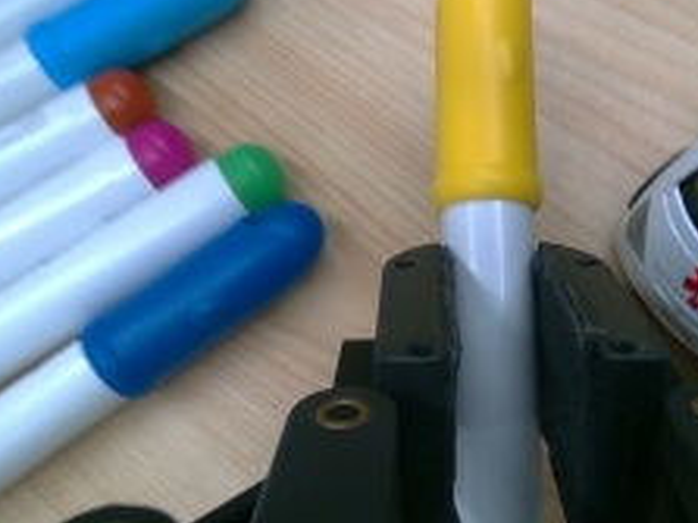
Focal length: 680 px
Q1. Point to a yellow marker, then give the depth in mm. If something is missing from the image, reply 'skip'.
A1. (x=486, y=76), 99 mm

